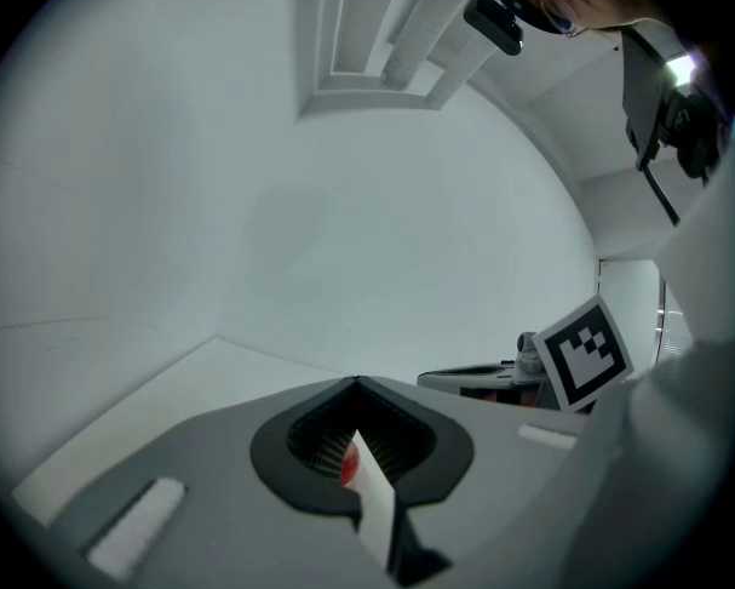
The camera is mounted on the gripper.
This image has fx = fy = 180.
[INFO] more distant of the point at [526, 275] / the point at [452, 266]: point at [526, 275]
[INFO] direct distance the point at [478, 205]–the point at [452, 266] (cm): 34
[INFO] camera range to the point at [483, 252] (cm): 73
